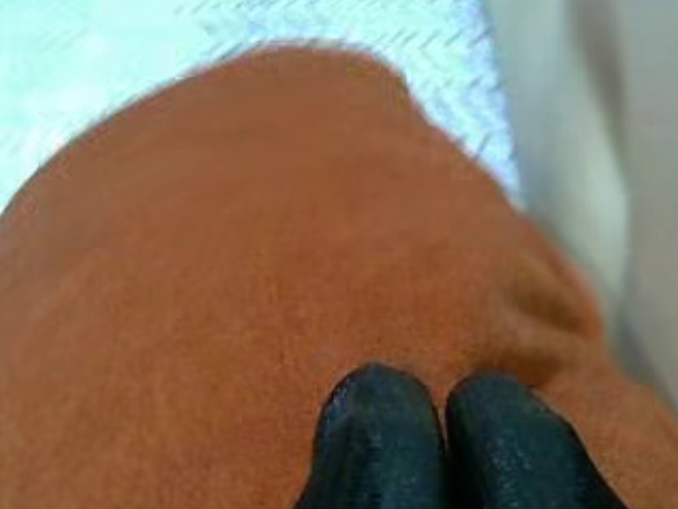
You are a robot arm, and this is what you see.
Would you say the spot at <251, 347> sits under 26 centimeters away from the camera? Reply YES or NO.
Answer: YES.
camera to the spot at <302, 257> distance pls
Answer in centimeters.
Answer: 15.6 centimeters.
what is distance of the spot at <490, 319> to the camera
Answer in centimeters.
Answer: 13.7 centimeters.
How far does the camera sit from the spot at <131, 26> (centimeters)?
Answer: 76.2 centimeters.
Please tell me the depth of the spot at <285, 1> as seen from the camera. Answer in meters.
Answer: 0.770 meters.
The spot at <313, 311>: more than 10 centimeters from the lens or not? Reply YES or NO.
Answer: YES.
